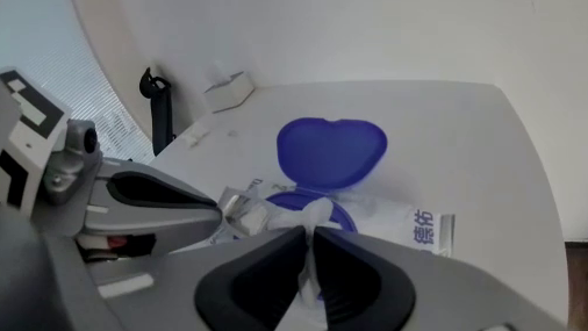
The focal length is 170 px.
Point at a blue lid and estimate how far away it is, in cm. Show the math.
Pixel: (324, 156)
Opposite edges: (278, 153), (380, 158)
Span in pixels = √((380 − 278)² + (158 − 153)²) = 102 px
Physical span ≈ 9.8 cm
Distance from the camera = focal length × physical span ÷ span in pixels = 170 × 9.8 ÷ 102 = 16.3 cm
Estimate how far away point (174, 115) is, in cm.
113.6
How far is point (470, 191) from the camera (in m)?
0.14
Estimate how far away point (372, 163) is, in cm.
15.0
